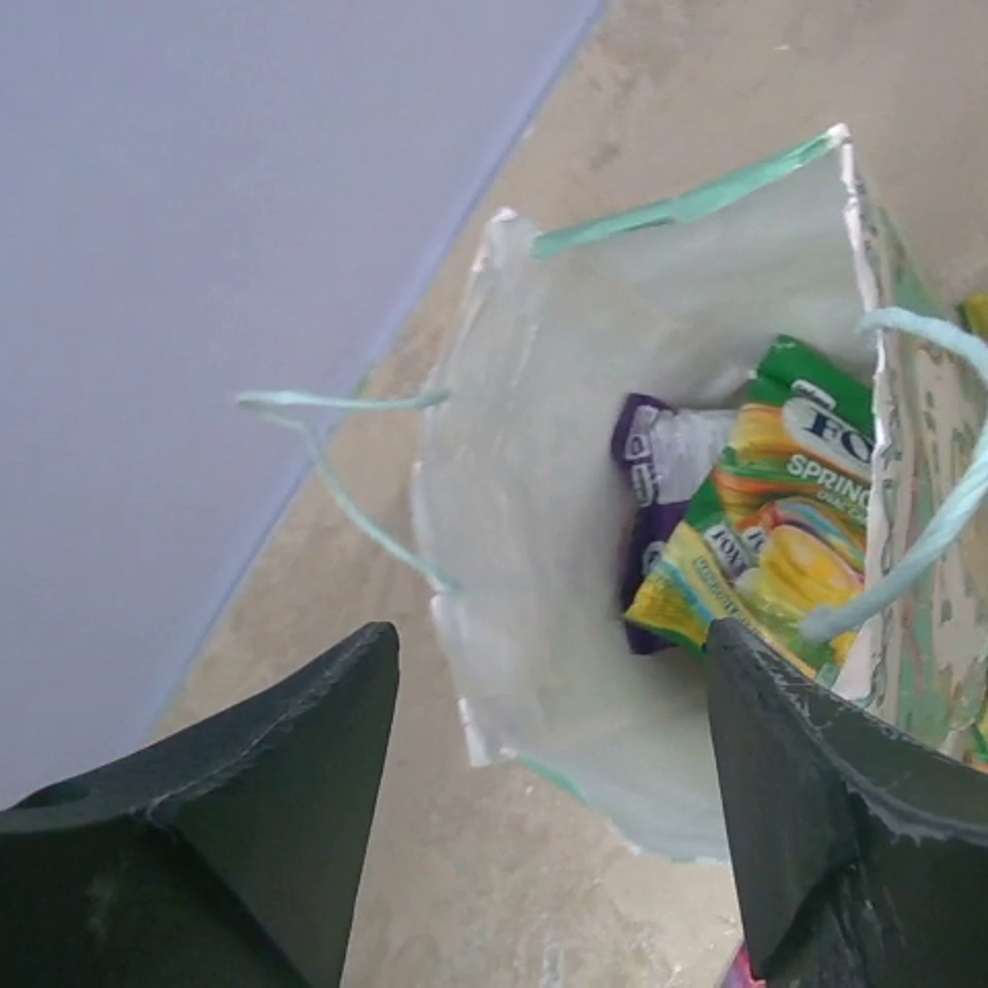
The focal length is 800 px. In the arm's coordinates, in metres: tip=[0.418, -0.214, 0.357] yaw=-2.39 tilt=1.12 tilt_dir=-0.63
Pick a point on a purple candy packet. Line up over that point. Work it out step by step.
Purple candy packet: pixel (663, 447)
Spot straight below the gripper: (784, 687)
Error right in the image ≈ -0.043 m
Error up in the image ≈ 0.117 m
Image right, in the arm's axes = (cos(yaw), sin(yaw)) = (cos(-2.39), sin(-2.39)) = (-0.731, -0.683)
Image up, in the arm's axes = (-sin(yaw), cos(yaw)) = (0.683, -0.731)
Move = error right · image right + error up · image up = -0.043 · (-0.731, -0.683) + 0.117 · (0.683, -0.731) = (0.111, -0.056) m
Goal = tip + move = (0.418, -0.214) + (0.111, -0.056) = (0.529, -0.270) m
Length of the move = √(0.111² + (-0.056)²) = 0.124 m
Lined up before moving (within 0.02 m)? 0.124 ≥ 0.02, so no
